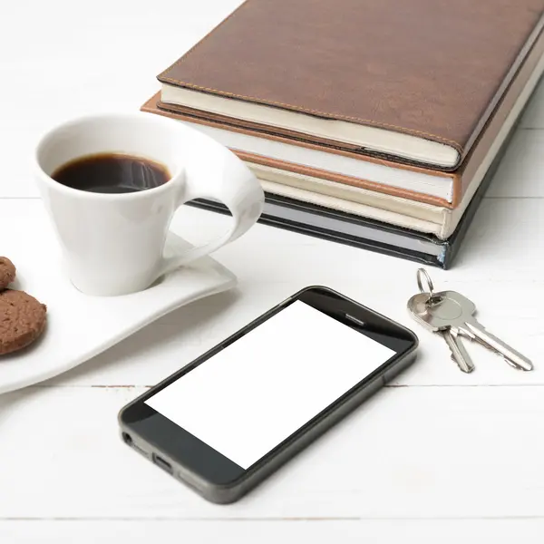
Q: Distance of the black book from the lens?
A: Approximately 730 millimeters.
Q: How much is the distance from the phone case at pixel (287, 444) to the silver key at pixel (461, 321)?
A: Approximately 121 millimeters.
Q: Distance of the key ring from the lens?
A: Approximately 694 millimeters.
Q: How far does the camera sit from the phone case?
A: Approximately 610 millimeters.
